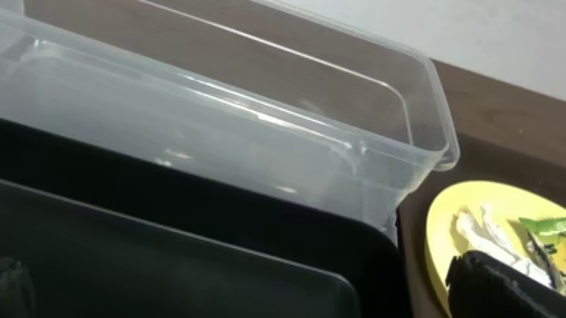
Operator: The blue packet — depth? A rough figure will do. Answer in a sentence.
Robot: This photo doesn't show any blue packet.
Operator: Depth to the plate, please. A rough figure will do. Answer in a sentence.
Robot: The plate appears at a camera distance of 38 cm.
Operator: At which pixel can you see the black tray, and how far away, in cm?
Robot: <130, 272>, 26 cm
